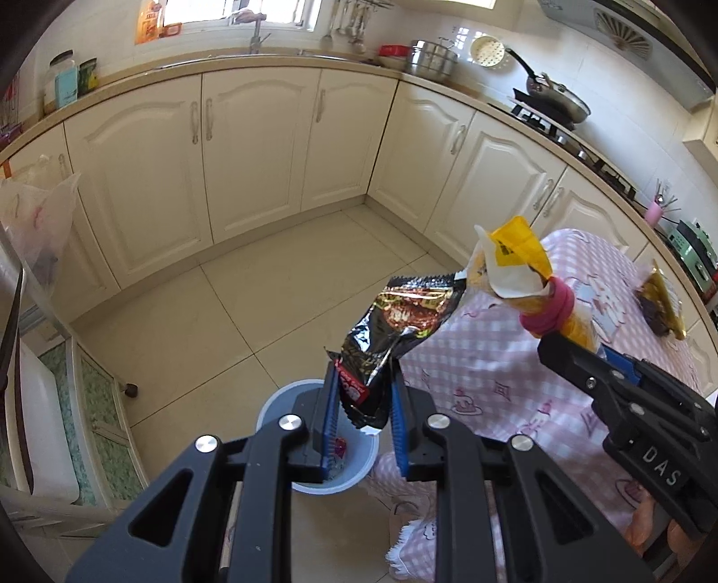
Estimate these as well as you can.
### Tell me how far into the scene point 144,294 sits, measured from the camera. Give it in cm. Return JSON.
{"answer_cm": 85.7}

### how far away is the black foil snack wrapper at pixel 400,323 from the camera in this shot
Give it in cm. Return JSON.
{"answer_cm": 12.7}

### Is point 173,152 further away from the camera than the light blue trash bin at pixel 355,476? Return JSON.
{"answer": true}

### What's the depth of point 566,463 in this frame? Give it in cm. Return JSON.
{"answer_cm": 15.7}

